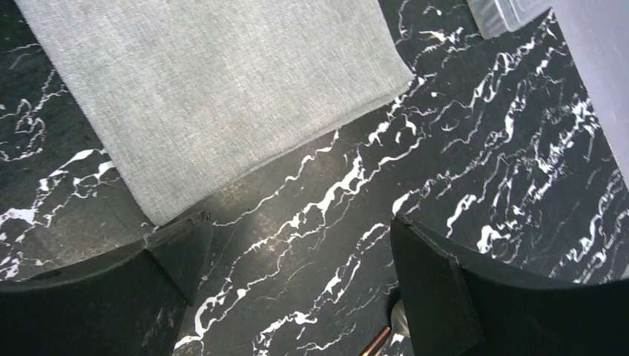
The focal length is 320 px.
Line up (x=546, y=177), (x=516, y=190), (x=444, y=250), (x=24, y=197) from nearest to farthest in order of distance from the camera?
1. (x=444, y=250)
2. (x=24, y=197)
3. (x=516, y=190)
4. (x=546, y=177)

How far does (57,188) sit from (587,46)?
62.7 centimetres

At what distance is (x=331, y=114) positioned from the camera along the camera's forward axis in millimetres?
269

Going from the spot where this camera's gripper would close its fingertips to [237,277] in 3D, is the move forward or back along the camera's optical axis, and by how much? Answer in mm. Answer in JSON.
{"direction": "forward", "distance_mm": 98}

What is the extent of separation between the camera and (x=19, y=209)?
19.4 centimetres

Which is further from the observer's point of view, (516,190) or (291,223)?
(516,190)

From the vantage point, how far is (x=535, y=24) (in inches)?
16.20

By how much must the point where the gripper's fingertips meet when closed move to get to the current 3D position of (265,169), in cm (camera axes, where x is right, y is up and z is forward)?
(-3.2, 2.7, 11.0)

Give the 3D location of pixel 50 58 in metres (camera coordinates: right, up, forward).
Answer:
(-0.166, 0.077, 0.200)

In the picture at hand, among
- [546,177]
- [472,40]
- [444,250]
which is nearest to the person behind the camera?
[444,250]

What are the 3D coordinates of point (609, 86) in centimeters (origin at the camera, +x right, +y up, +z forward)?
(42.3, 13.6, 45.7)

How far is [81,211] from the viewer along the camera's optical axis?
0.207 m

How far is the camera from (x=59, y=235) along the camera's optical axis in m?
0.202

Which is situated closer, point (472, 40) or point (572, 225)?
point (472, 40)

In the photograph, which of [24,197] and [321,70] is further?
[321,70]

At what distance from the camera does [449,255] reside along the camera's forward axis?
0.090 meters

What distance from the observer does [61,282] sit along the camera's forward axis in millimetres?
69

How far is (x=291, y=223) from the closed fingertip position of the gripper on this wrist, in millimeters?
119

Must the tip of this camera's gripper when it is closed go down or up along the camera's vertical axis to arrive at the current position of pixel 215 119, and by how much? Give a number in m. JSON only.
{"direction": "up", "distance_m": 0.064}

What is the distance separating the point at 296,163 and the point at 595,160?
462 millimetres

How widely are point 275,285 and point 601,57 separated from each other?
53.4 centimetres

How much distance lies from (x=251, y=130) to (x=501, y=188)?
11.76 inches

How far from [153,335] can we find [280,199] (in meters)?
0.172

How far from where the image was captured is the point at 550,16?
0.425m

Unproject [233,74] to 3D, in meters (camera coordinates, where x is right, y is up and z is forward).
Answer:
(-0.063, 0.082, 0.247)

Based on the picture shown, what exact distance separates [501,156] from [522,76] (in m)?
0.111

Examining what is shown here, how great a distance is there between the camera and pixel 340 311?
0.931ft
